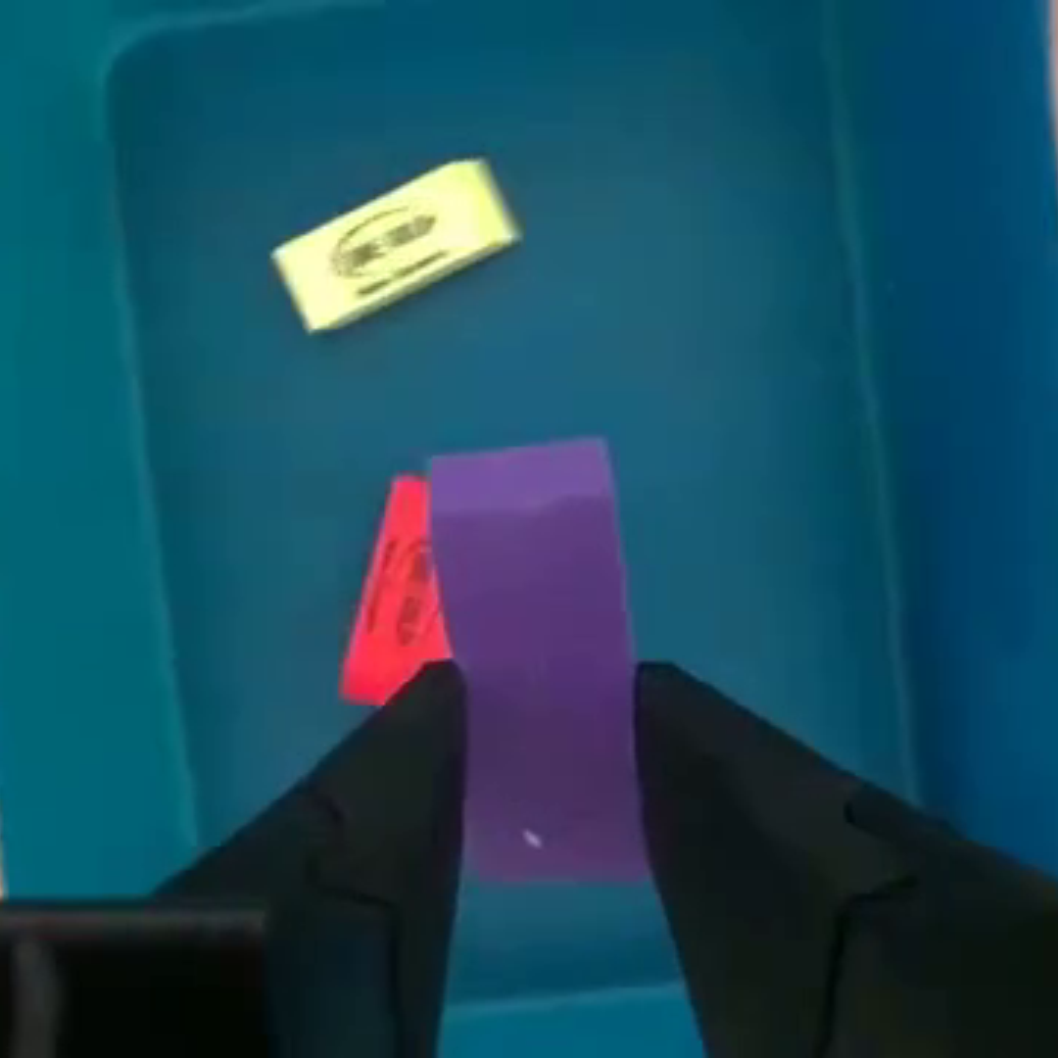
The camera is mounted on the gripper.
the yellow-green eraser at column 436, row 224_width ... 21 mm.
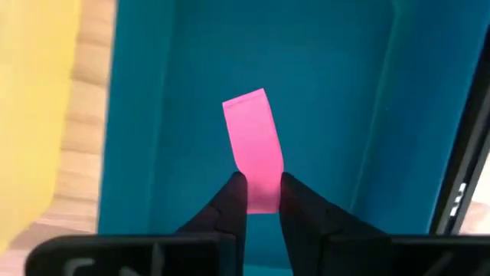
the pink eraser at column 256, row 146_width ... 20 mm.
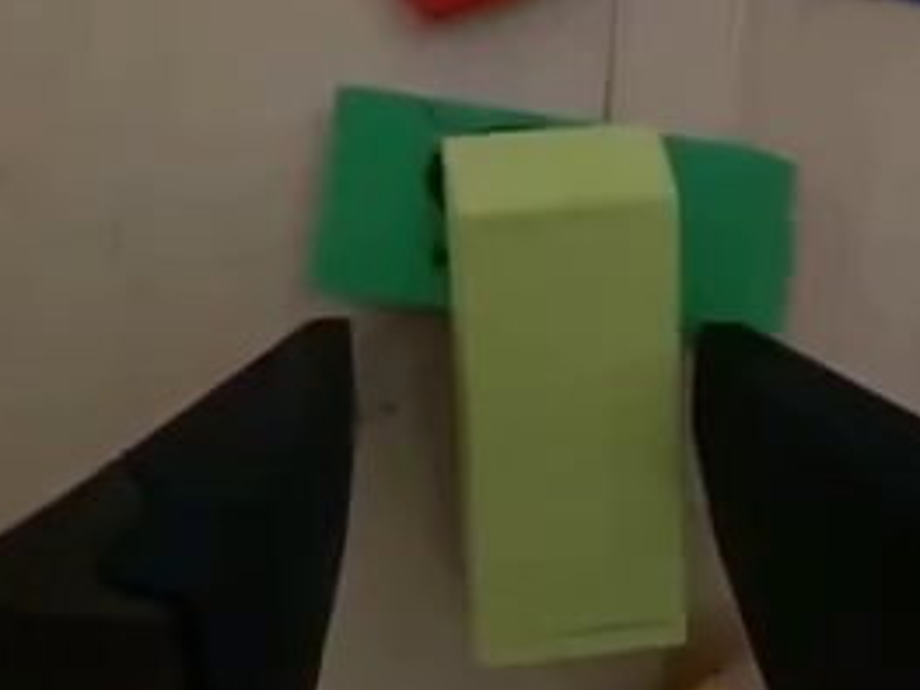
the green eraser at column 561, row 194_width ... 19 mm.
